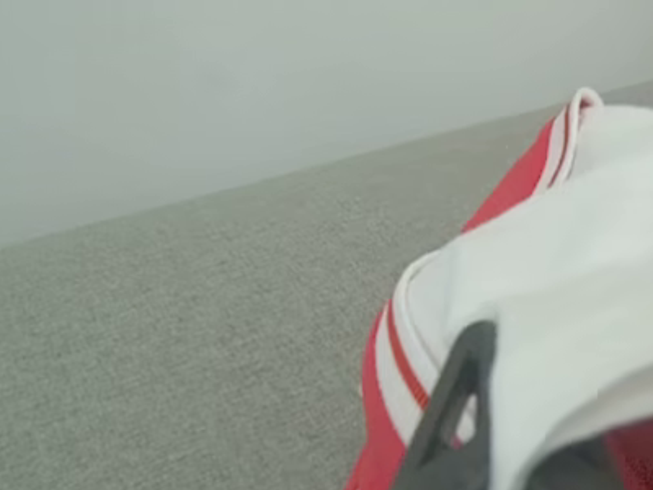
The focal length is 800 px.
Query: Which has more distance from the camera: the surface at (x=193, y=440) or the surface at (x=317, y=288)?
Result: the surface at (x=317, y=288)
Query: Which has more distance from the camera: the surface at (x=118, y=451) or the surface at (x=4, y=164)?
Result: the surface at (x=4, y=164)
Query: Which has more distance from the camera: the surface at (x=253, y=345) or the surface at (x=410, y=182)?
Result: the surface at (x=410, y=182)
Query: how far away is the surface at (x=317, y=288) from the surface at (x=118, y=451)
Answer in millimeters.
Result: 88 millimeters
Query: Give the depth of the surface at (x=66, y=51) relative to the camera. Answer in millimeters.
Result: 461 millimeters
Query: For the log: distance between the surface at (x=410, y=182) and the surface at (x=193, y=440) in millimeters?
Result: 162 millimeters
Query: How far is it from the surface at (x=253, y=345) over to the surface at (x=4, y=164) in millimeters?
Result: 273 millimeters
